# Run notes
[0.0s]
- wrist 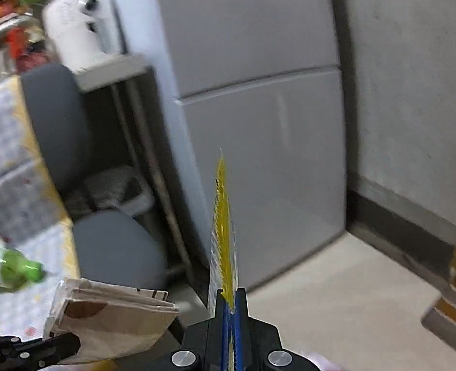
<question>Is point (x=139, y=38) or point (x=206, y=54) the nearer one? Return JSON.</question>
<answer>{"estimate": "point (x=206, y=54)"}</answer>
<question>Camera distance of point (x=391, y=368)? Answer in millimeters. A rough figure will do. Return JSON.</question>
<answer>{"estimate_mm": 542}</answer>
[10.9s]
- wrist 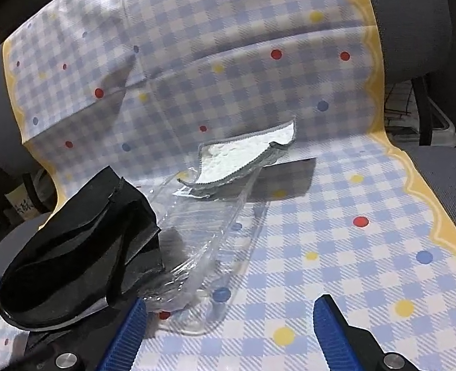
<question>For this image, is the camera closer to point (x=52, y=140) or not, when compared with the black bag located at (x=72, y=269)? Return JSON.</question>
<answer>{"estimate": false}</answer>
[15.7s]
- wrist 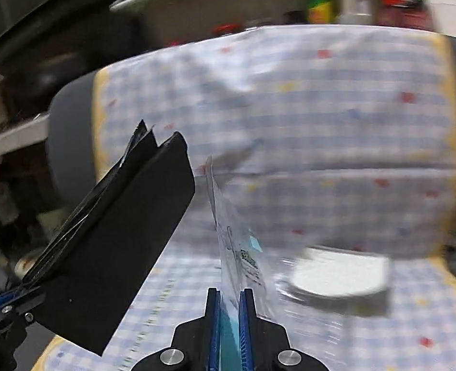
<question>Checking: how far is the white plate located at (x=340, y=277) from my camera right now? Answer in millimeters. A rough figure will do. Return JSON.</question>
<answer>{"estimate_mm": 337}</answer>
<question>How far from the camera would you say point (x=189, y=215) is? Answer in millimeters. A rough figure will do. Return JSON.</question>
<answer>{"estimate_mm": 475}</answer>
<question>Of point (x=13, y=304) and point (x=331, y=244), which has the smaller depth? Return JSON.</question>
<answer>{"estimate": "point (x=13, y=304)"}</answer>
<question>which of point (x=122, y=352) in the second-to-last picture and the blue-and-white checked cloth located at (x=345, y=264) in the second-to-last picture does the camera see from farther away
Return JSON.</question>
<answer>{"estimate": "blue-and-white checked cloth located at (x=345, y=264) in the second-to-last picture"}</answer>
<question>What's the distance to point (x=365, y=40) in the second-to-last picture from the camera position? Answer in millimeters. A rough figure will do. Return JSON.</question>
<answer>{"estimate_mm": 298}</answer>
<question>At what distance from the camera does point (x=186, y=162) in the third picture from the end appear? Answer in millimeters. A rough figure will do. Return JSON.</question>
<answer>{"estimate_mm": 712}</answer>
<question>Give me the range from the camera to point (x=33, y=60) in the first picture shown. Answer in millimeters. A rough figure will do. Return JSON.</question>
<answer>{"estimate_mm": 642}</answer>
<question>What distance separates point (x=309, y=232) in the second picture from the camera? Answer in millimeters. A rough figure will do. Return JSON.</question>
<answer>{"estimate_mm": 265}</answer>
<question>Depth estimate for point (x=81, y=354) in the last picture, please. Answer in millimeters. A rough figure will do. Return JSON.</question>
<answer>{"estimate_mm": 302}</answer>
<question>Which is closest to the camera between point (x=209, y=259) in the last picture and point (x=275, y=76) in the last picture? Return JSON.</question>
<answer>{"estimate": "point (x=275, y=76) in the last picture"}</answer>
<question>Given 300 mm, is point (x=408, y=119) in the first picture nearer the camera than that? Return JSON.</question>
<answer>{"estimate": false}</answer>
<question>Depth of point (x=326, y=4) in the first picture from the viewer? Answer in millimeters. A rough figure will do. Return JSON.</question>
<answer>{"estimate_mm": 688}</answer>
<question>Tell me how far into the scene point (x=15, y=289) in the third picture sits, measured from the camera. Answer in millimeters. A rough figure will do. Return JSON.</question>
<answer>{"estimate_mm": 144}</answer>
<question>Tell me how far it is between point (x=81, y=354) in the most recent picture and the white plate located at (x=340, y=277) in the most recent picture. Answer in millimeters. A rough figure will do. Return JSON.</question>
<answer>{"estimate_mm": 349}</answer>
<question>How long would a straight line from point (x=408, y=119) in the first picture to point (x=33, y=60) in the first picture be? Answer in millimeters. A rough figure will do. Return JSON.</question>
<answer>{"estimate_mm": 1063}</answer>
